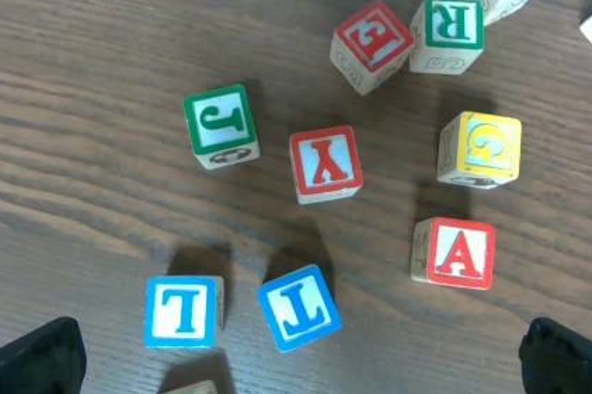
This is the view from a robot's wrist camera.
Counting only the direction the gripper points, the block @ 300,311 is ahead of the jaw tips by 3.3 inches.
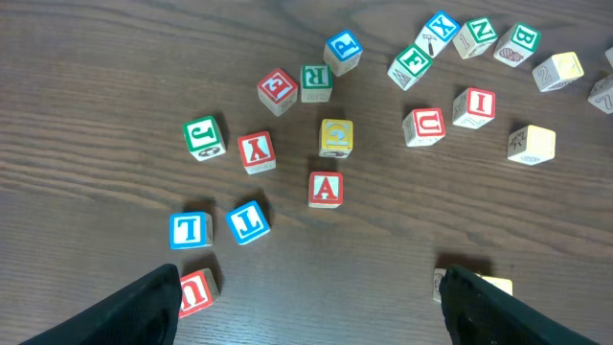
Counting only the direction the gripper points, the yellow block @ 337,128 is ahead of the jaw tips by 8.6 inches.
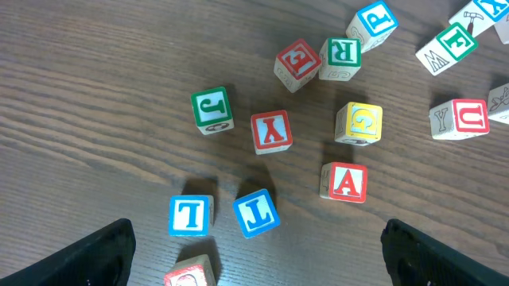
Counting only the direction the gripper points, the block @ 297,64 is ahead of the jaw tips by 6.3 inches.
